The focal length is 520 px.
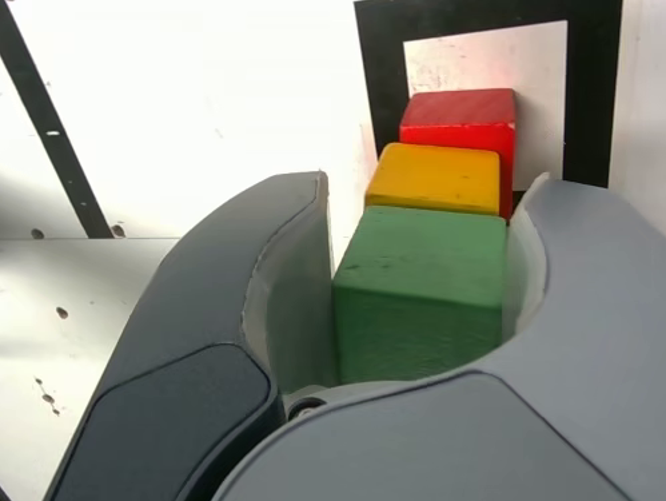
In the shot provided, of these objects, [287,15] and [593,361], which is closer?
[593,361]

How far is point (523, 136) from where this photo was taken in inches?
8.56

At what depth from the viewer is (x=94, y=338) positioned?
0.377m

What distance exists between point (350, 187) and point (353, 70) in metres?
0.057

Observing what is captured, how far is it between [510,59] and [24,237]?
12.20 inches

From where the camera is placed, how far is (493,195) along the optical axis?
0.519ft

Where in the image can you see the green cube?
[421, 294]

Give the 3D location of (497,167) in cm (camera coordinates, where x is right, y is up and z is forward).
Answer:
(5.4, 2.7, 17.2)

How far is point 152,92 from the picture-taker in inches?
9.90

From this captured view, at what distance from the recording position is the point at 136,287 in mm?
334

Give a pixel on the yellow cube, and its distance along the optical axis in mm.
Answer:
(437, 181), 167 mm

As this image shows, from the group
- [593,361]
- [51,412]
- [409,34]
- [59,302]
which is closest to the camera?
[593,361]

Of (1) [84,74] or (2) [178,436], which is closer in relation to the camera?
(2) [178,436]

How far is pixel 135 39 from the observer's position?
0.780 feet

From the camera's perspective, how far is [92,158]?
0.284m

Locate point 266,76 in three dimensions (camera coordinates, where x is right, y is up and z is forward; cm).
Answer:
(-3.0, 7.9, 23.2)

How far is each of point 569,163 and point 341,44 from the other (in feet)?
0.357

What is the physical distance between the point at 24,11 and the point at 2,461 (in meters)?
0.487

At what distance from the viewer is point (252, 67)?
231 mm
